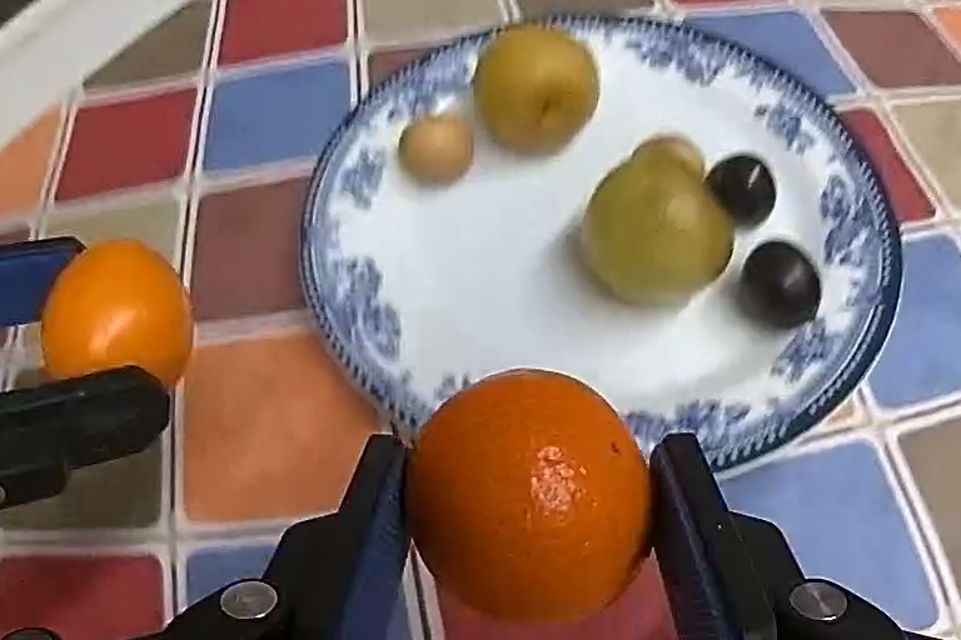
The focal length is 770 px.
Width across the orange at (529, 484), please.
3.5 cm.
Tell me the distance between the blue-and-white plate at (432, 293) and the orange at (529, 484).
16.4 cm.
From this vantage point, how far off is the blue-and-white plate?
26.1 cm.
